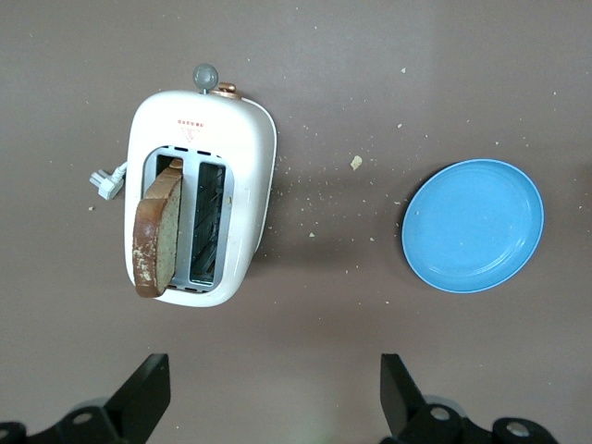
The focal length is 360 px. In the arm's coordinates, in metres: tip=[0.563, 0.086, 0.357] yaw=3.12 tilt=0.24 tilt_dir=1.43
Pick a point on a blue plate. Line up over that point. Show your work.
Blue plate: pixel (474, 221)
Spot straight below the gripper: (298, 186)
Offset right in the image ≈ 0.254 m
Offset up in the image ≈ -0.054 m
Image right, in the arm's axes = (cos(yaw), sin(yaw)) = (cos(3.12), sin(3.12)) = (-1.000, 0.022)
Image up, in the arm's axes = (-sin(yaw), cos(yaw)) = (-0.022, -1.000)
Move = offset right × image right + offset up × image up = 0.254 × (-1.000, 0.022) + (-0.054) × (-0.022, -1.000) = (-0.253, 0.060) m
Goal = tip + move = (0.563, 0.086) + (-0.253, 0.060) = (0.310, 0.146) m
Length of the move = √((-0.253)² + 0.060²) = 0.260 m
Lined up before moving (within 0.02 m)? 0.260 ≥ 0.02, so no
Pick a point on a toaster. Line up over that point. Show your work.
Toaster: pixel (210, 129)
Spot straight below the gripper: (298, 186)
Offset right in the image ≈ -0.074 m
Offset up in the image ≈ 0.091 m
Image right, in the arm's axes = (cos(yaw), sin(yaw)) = (cos(3.12), sin(3.12)) = (-1.000, 0.022)
Image up, in the arm's axes = (-sin(yaw), cos(yaw)) = (-0.022, -1.000)
Move = offset right × image right + offset up × image up = -0.074 × (-1.000, 0.022) + 0.091 × (-0.022, -1.000) = (0.072, -0.093) m
Goal = tip + move = (0.563, 0.086) + (0.072, -0.093) = (0.635, -0.007) m
Length of the move = √(0.072² + (-0.093)²) = 0.118 m
Lined up before moving (within 0.02 m)? 0.118 ≥ 0.02, so no
